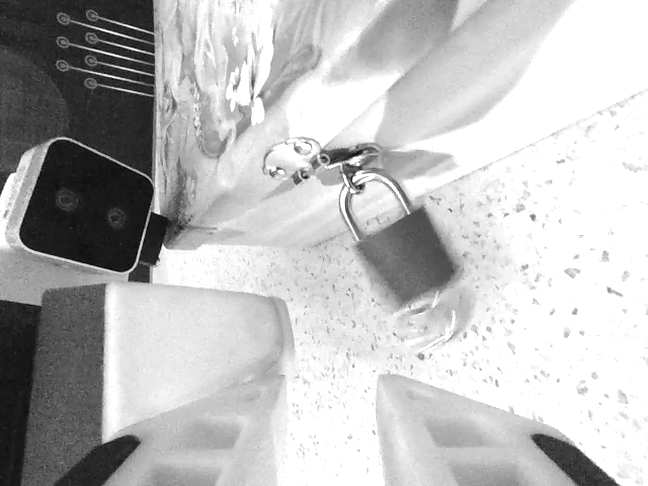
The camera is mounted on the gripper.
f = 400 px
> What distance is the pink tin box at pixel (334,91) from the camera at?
79 millimeters.
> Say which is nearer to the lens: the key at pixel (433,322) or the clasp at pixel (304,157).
The clasp.
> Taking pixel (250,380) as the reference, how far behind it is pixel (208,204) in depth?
44 millimeters.
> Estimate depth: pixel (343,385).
212 millimeters.
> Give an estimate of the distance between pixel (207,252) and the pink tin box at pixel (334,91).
351 millimeters.
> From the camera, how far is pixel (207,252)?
406 millimeters.
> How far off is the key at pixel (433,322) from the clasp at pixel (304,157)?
97 millimeters.
